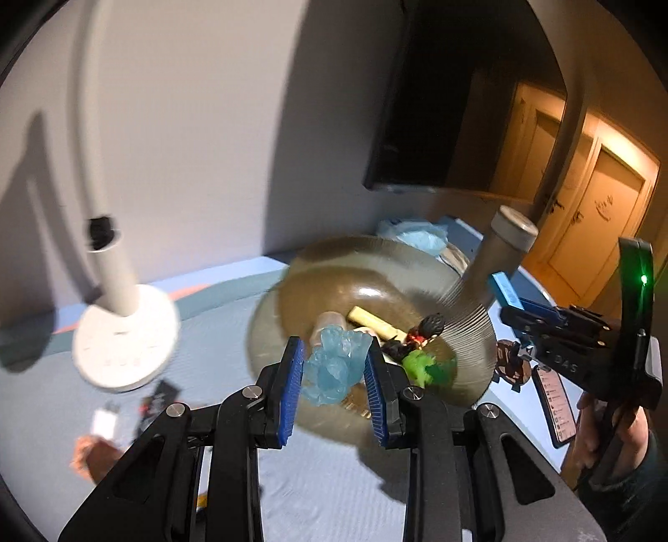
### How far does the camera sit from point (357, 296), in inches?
14.7

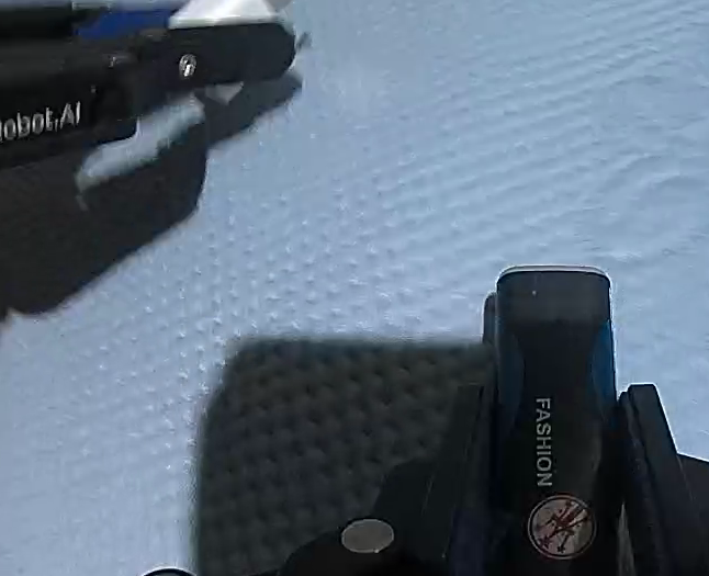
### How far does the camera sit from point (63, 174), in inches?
10.1

